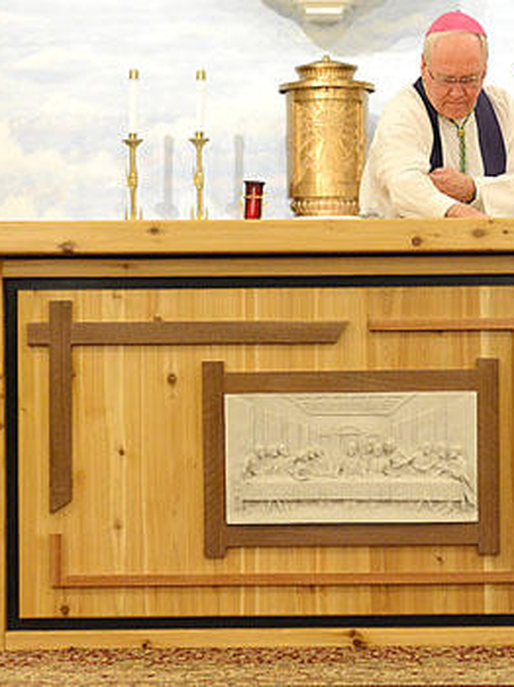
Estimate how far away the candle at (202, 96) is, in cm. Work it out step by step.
Endpoints: (201, 68), (201, 132)
Actual span ≈ 39.9 cm
Span in the image = 132 - 68 = 64 px
Focal length ≈ 1320 px
Distance from the camera = focal length × actual span / span in the image = 1320 × 39.9 / 64 = 822.9 cm
